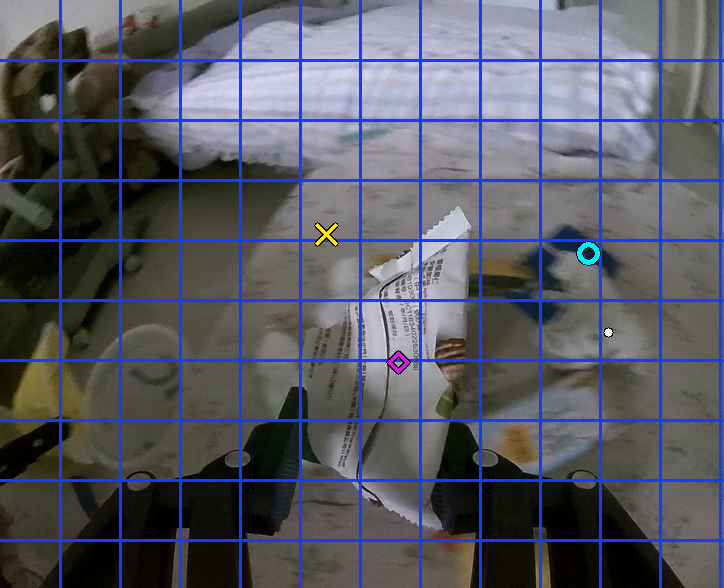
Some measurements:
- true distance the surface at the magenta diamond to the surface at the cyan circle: 22.7 cm
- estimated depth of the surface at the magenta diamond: 9.6 cm
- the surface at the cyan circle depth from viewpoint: 21.1 cm
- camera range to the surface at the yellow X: 32.7 cm
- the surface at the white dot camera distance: 15.1 cm
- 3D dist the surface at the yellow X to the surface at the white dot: 28.0 cm
